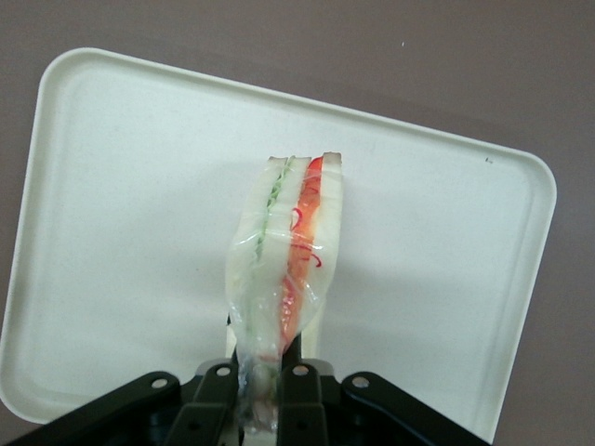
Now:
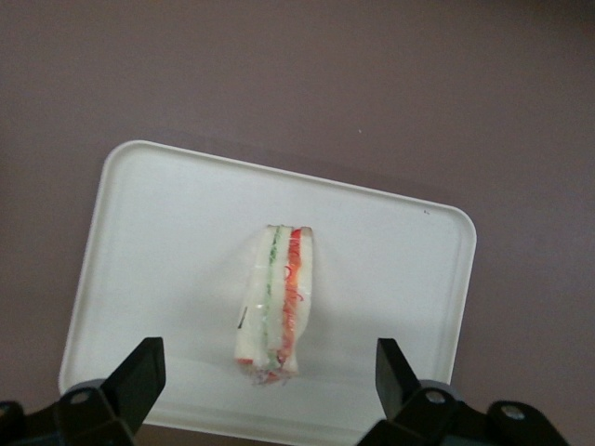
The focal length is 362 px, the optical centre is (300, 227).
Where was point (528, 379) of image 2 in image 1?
out of view
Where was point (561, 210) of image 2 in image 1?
out of view
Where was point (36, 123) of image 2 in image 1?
out of view
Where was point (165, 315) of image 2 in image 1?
[135, 293]
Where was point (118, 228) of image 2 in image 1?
[67, 175]
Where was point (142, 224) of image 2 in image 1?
[100, 170]
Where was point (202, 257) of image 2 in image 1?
[183, 217]
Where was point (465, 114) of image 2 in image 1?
[554, 19]
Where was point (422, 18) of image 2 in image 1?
out of view
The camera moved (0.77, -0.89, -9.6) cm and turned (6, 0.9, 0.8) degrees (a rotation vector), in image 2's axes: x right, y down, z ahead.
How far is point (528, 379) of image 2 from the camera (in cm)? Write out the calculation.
Match in image 1: out of view, so can't triangulate
Depth by eye ≈ 38.6 cm
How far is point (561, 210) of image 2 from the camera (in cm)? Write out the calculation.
Match in image 1: out of view, so can't triangulate
Depth by eye ≈ 39.3 cm
